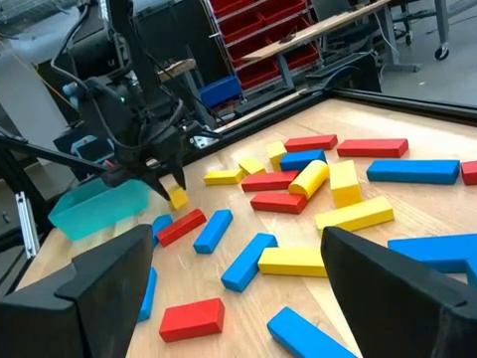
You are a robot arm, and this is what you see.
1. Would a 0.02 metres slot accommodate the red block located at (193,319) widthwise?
Nope
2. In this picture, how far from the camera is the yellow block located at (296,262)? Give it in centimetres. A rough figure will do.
31 centimetres
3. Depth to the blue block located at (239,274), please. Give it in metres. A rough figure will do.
0.33 metres
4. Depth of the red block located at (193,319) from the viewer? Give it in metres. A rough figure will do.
0.30 metres
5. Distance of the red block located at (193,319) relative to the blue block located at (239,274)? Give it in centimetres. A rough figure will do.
7 centimetres
